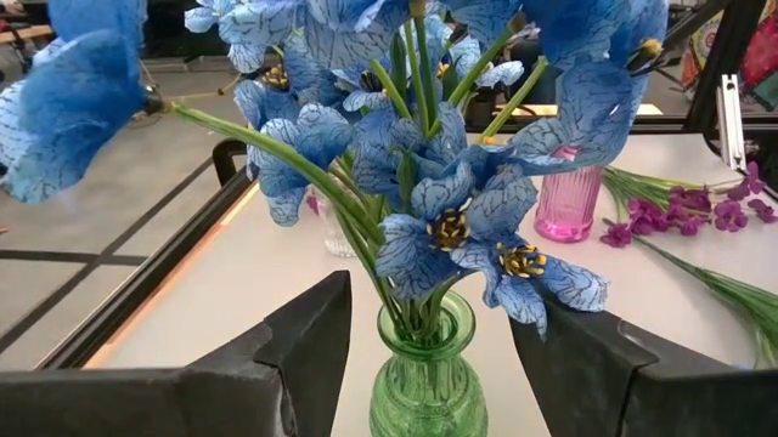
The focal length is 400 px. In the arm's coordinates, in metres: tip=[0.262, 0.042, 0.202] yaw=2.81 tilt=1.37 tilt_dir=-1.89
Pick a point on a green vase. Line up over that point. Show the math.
Green vase: at (428, 382)
Going straight down, the gripper lands at: (429, 290)
Gap right in the picture ≈ 0.003 m
Gap up in the picture ≈ 0.050 m, after correcting for the viewing angle (in raw pixels, the point is below the landing spot)
Picture right, in the arm's axes = (cos(yaw), sin(yaw)) = (cos(2.81), sin(2.81)) = (-0.946, 0.326)
Picture up, in the arm's axes = (-sin(yaw), cos(yaw)) = (-0.326, -0.946)
Move = gap right × picture right + gap up × picture up = 0.003 × (-0.946, 0.326) + 0.050 × (-0.326, -0.946) = (-0.019, -0.046) m
Goal = tip + move = (0.262, 0.042) + (-0.019, -0.046) = (0.243, -0.004) m
Length of the move = √((-0.019)² + (-0.046)²) = 0.050 m
Lined up before the move (within 0.02 m)? 0.050 ≥ 0.02, so no
